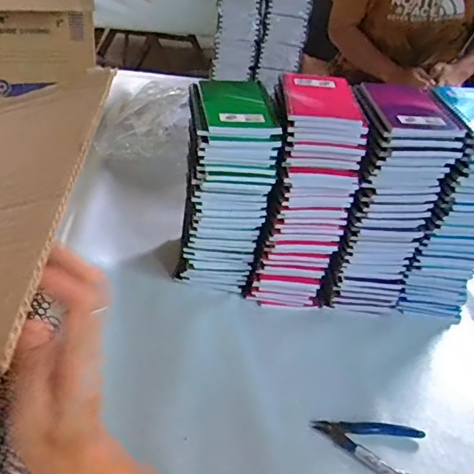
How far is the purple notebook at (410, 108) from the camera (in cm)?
56.8
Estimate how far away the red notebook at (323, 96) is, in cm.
58.3
